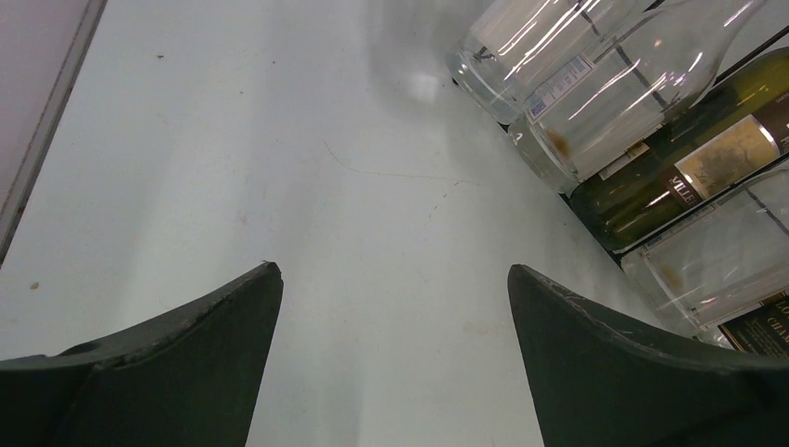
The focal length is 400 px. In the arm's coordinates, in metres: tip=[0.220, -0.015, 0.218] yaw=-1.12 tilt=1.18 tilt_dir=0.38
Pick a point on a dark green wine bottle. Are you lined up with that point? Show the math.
Dark green wine bottle: at (724, 139)
Where the gripper would land if lowered straight down: (351, 312)
Offset right in the picture ≈ 0.276 m
Offset up in the picture ≈ 0.125 m
Picture right, in the arm's axes = (cos(yaw), sin(yaw)) = (cos(-1.12), sin(-1.12)) = (0.436, -0.900)
Picture up, in the arm's axes = (-sin(yaw), cos(yaw)) = (0.900, 0.436)
Move = offset right · picture right + offset up · picture up = 0.276 · (0.436, -0.900) + 0.125 · (0.900, 0.436) = (0.233, -0.194) m
New position = tip + move = (0.220, -0.015) + (0.233, -0.194) = (0.453, -0.209) m
Length of the move = √(0.233² + (-0.194)²) = 0.303 m
Lined up (within 0.02 m)? 0.303 ≥ 0.02, so no
